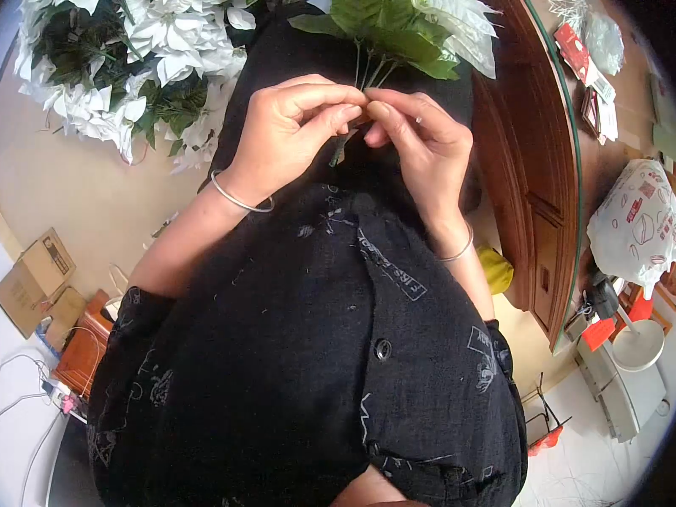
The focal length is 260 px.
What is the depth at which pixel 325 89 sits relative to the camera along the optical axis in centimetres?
16.5

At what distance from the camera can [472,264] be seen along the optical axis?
0.264 meters

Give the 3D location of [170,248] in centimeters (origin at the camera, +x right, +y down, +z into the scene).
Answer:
(-16.0, -0.6, 21.2)

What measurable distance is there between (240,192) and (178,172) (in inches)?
22.46

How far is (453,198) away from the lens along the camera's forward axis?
215 mm

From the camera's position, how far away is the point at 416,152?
192 millimetres

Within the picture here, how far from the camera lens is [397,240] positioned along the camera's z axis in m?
0.217

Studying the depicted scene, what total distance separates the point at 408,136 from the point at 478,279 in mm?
184

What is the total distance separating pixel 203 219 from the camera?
206 mm

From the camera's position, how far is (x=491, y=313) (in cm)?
30.3

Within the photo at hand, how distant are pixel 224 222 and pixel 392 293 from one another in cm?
15.5

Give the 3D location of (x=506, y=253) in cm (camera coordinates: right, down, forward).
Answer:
(48.6, -0.3, 63.1)

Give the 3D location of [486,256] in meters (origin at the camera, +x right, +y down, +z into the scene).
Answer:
(0.394, 0.005, 0.603)

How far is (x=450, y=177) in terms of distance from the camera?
19.5 cm

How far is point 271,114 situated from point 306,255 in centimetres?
10.4

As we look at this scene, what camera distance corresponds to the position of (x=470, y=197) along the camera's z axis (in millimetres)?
707
